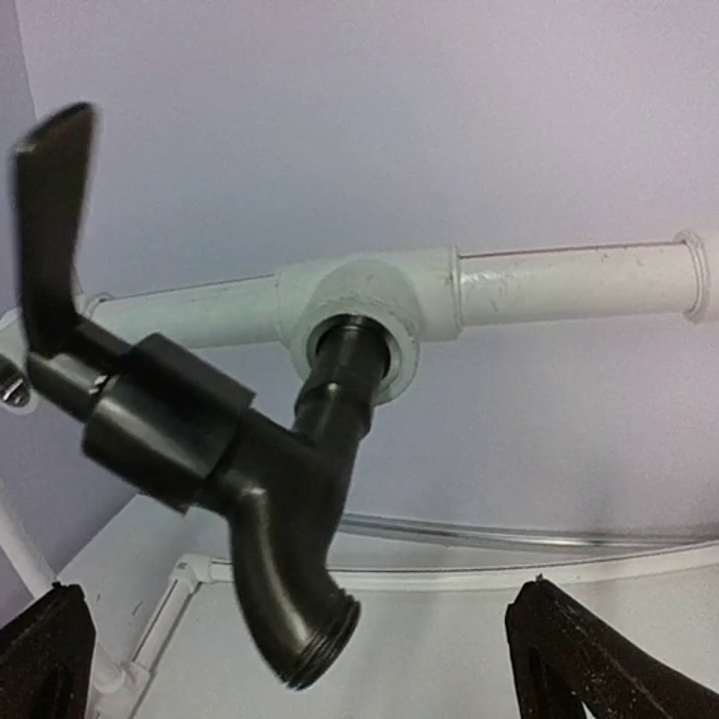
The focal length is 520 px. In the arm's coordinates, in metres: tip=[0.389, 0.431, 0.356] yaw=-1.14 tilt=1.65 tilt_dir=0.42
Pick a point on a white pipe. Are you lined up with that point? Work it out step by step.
White pipe: pixel (574, 283)
Where the gripper would land if it went straight down: (310, 618)
Offset right in the image ~ 0.093 m
Offset up in the image ~ 0.076 m
Image right, in the arm's axes = (cos(yaw), sin(yaw)) = (cos(-1.14), sin(-1.14)) = (0.418, -0.909)
Image up, in the arm's axes = (-sin(yaw), cos(yaw)) = (0.909, 0.418)
Move = offset right * image right + offset up * image up = 0.093 * (0.418, -0.909) + 0.076 * (0.909, 0.418) = (0.108, -0.053) m
New position = tip + move = (0.389, 0.431) + (0.108, -0.053) = (0.497, 0.378) m
Distance to move = sqrt(0.108**2 + (-0.053)**2) = 0.120 m
Lined up (within 0.02 m)? 0.120 >= 0.02, so no
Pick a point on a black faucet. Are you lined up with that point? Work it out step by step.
Black faucet: pixel (171, 426)
Where the gripper would land if it went straight down: (310, 618)
Offset right in the image ~ -0.016 m
Offset up in the image ~ 0.010 m
Image right, in the arm's axes = (cos(yaw), sin(yaw)) = (cos(-1.14), sin(-1.14)) = (0.418, -0.909)
Image up, in the arm's axes = (-sin(yaw), cos(yaw)) = (0.909, 0.418)
Move = offset right * image right + offset up * image up = -0.016 * (0.418, -0.909) + 0.010 * (0.909, 0.418) = (0.002, 0.019) m
New position = tip + move = (0.389, 0.431) + (0.002, 0.019) = (0.391, 0.450) m
Distance to move = sqrt(0.002**2 + 0.019**2) = 0.019 m
Lined up (within 0.02 m)? 0.019 < 0.02, so yes
